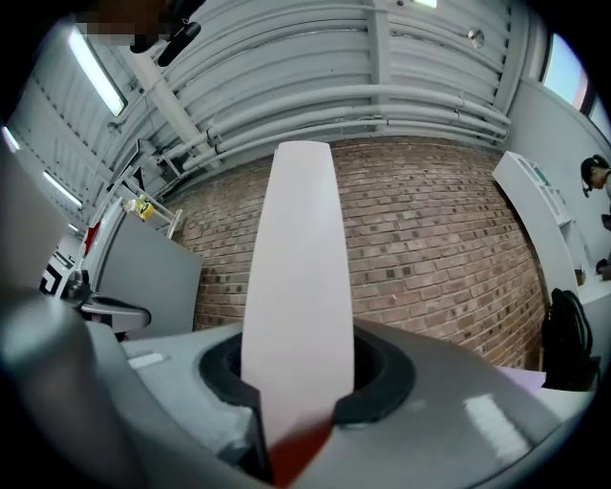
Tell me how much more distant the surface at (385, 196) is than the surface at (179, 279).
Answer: about 21.6 cm
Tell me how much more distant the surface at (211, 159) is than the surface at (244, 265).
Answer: about 41.4 cm
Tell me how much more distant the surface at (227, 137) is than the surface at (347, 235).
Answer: about 36.7 cm
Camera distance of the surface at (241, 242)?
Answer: about 84.9 cm
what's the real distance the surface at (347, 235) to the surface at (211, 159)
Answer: about 147.5 cm
